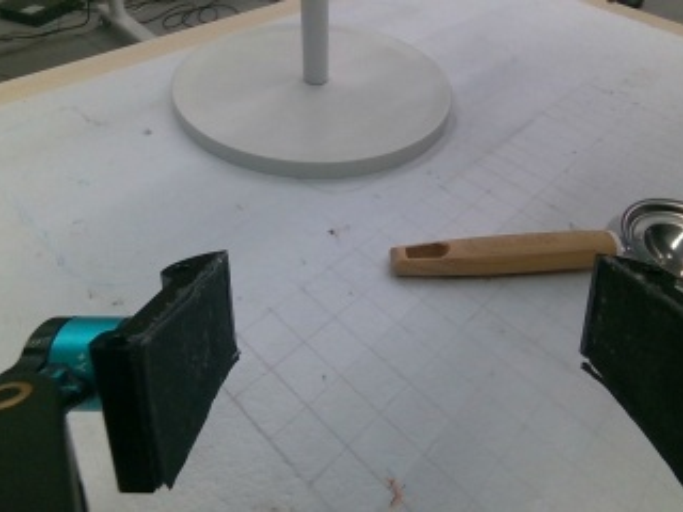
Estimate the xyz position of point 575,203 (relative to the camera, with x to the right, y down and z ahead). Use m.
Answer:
(0.149, -0.033, 0.288)

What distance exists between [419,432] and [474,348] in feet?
0.16

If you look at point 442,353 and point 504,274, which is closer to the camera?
point 442,353

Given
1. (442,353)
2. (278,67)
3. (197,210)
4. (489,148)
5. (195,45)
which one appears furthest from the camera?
(195,45)

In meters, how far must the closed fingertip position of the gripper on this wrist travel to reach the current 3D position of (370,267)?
0.13

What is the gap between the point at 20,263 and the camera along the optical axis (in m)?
0.24

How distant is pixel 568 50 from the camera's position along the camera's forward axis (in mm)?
443

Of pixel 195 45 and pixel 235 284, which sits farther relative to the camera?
pixel 195 45

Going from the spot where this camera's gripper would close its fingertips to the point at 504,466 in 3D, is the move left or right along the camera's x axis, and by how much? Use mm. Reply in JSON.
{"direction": "right", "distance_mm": 50}

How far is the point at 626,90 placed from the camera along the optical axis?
39.4cm

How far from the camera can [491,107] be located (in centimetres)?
36.1

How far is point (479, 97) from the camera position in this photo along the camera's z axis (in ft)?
1.21

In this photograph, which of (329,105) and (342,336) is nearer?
(342,336)

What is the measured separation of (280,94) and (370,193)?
0.11m

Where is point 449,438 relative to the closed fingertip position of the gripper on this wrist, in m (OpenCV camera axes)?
(0.029, 0.067, 0.074)

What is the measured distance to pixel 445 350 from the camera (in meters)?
0.21

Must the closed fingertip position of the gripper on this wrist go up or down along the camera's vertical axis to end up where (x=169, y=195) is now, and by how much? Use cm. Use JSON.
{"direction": "up", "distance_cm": 4.3}

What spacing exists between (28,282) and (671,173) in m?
0.40

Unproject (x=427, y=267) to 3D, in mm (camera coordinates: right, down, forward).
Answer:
(44, 6, 235)

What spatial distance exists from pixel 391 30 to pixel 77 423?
414 mm

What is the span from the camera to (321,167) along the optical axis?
0.29 metres

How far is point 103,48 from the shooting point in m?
1.68

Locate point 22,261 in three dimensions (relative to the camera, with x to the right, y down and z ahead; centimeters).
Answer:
(-16.0, 0.3, 23.9)

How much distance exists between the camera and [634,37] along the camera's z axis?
18.69 inches

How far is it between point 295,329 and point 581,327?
0.14 meters

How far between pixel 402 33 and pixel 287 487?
414 mm

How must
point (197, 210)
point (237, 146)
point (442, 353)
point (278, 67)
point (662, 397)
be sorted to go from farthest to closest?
1. point (278, 67)
2. point (237, 146)
3. point (197, 210)
4. point (442, 353)
5. point (662, 397)
